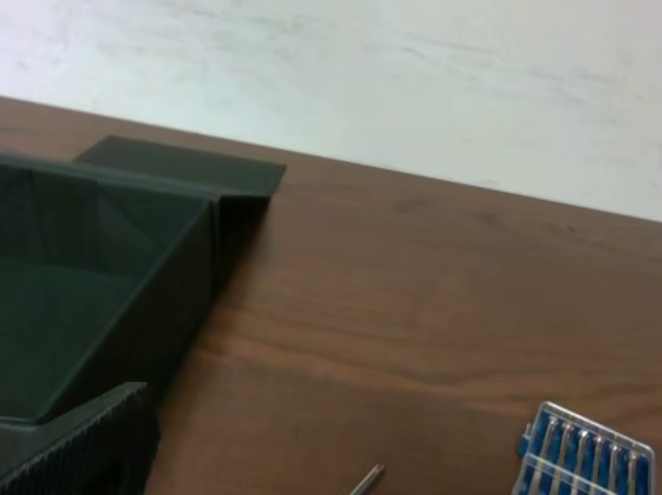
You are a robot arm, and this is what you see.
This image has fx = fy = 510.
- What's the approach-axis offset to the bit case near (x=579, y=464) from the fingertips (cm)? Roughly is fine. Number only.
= 14
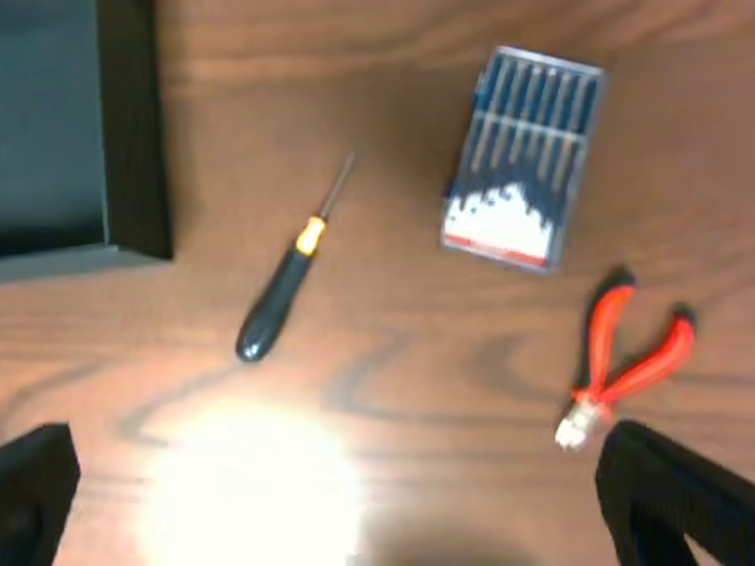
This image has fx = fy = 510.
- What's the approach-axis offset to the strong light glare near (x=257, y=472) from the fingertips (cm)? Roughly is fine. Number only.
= 17
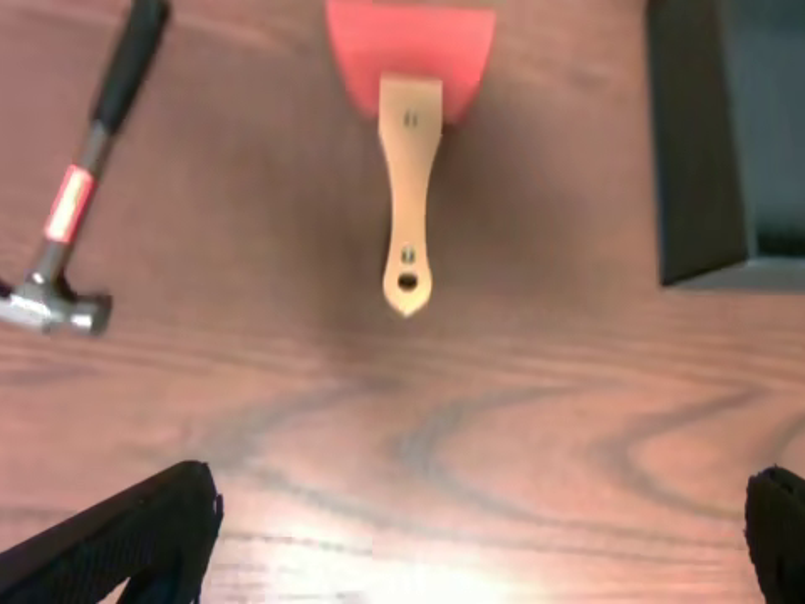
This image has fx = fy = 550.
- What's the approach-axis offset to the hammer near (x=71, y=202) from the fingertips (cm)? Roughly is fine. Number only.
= 18
